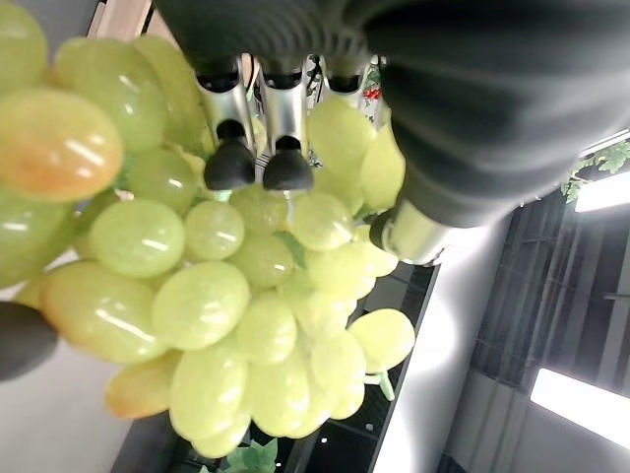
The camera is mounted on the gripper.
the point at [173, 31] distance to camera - 7.3 cm
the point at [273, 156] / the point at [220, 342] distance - 6.9 cm
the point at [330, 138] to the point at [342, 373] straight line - 9.6 cm
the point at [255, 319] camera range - 10.7 cm
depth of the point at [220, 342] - 10.4 cm
